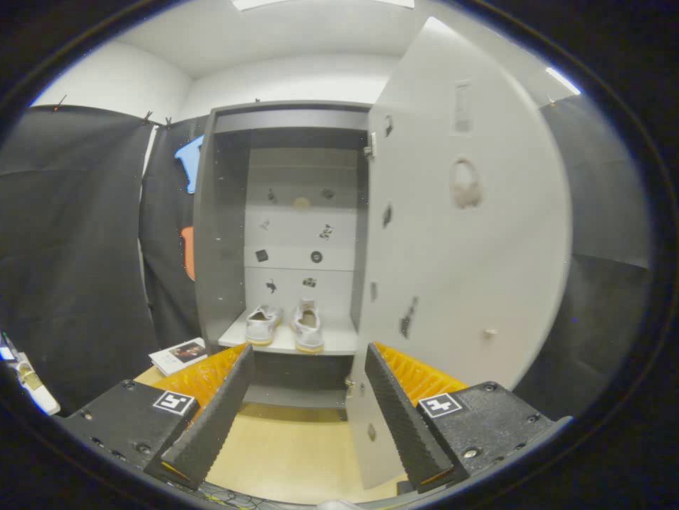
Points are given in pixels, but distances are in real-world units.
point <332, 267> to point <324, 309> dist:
15.9 cm
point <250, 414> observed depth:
50.1 cm
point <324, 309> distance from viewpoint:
70.6 cm
